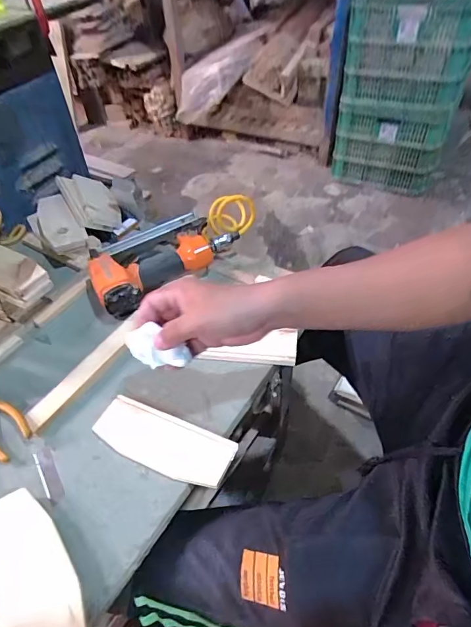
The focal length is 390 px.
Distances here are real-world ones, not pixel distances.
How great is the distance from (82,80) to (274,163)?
3.714ft

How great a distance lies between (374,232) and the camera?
158.0cm

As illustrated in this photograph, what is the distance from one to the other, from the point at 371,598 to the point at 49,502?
36.7 centimetres

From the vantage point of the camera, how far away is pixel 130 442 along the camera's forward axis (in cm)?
47.9

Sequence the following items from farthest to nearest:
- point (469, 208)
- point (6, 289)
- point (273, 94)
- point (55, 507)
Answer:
point (273, 94), point (469, 208), point (6, 289), point (55, 507)

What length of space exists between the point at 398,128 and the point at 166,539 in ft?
5.44

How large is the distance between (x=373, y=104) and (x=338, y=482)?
4.507ft

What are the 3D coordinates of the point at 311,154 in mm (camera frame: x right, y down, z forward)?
(354, -708, 1988)

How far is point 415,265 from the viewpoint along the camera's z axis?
1.294 feet

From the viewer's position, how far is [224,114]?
196.4cm

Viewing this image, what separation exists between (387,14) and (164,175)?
1.03m

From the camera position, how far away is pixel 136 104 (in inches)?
93.37

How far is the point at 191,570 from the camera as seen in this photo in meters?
0.39

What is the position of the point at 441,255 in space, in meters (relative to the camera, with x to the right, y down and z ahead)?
(0.197, -0.050, 0.390)

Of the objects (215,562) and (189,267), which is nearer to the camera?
(215,562)

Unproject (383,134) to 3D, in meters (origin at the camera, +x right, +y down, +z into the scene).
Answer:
(0.566, -0.656, 1.646)

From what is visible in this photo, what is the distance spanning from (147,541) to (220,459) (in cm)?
12.2

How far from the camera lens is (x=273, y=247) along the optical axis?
4.997ft

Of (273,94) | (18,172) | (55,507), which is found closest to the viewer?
(55,507)

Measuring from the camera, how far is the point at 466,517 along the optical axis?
32.4cm

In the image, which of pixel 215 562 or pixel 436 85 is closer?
pixel 215 562

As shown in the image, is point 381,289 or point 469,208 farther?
point 469,208

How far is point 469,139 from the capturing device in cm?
193.2
